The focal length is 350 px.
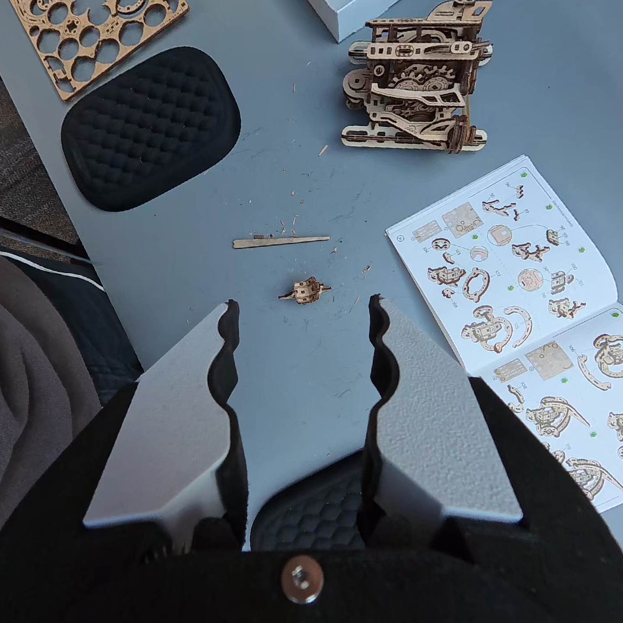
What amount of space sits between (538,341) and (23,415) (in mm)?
397

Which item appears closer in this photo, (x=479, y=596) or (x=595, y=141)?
(x=479, y=596)

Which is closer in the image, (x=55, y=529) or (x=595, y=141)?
(x=55, y=529)

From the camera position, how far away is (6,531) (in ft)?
0.188

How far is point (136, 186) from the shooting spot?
14.16 inches

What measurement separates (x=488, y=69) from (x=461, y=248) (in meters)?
0.173

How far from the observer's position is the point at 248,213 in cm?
36.2

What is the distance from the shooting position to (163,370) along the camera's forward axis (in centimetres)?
9.4

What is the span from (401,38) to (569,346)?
0.306m

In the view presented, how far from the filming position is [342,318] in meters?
0.339

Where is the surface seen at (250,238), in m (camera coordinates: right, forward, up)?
(-0.061, 0.359, 0.071)

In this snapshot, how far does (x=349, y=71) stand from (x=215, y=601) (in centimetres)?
42.3

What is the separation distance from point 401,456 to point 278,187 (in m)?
0.331

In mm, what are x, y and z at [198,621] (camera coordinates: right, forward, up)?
(-15, 43, -40)

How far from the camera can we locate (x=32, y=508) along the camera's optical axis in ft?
0.198

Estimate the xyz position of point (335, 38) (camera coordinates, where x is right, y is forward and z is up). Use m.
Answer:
(0.023, 0.371, 0.269)

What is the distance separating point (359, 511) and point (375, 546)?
0.282 metres

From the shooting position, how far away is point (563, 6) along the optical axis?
0.345 metres

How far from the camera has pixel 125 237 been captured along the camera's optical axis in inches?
14.76

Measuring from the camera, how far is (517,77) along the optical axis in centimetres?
34.4
